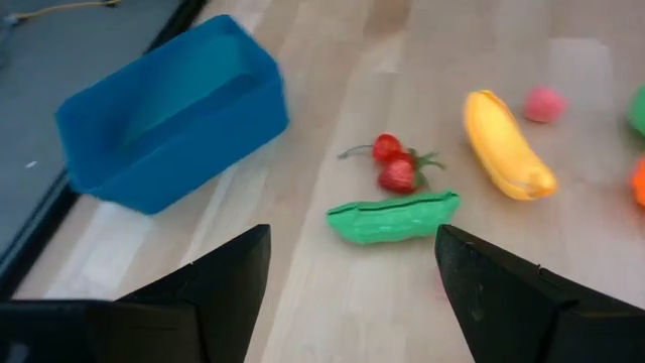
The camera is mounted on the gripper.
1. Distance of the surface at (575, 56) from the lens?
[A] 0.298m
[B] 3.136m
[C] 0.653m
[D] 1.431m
A
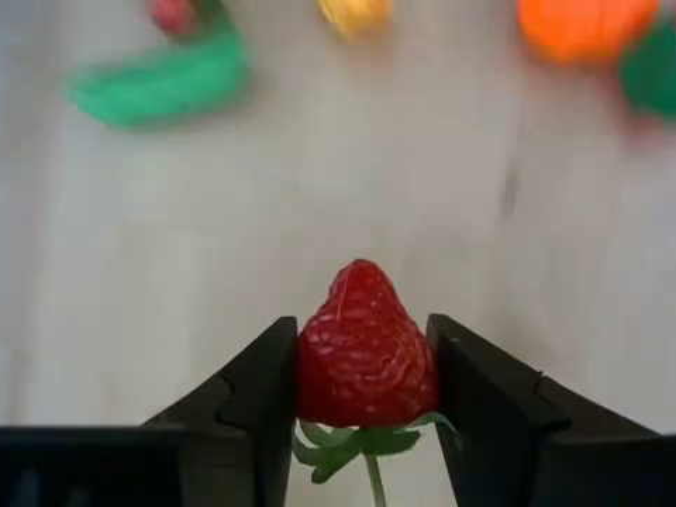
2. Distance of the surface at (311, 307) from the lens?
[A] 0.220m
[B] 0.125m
A
